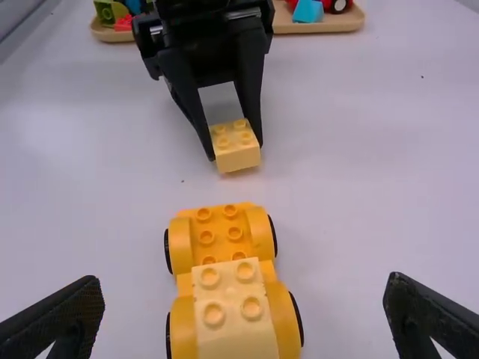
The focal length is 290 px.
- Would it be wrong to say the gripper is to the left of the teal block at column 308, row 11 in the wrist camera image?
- No
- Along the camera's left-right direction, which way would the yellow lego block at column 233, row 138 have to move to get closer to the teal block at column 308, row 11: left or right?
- Right
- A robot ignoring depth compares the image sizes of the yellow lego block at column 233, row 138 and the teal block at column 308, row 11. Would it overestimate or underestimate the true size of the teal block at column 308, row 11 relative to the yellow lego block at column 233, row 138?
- Underestimate
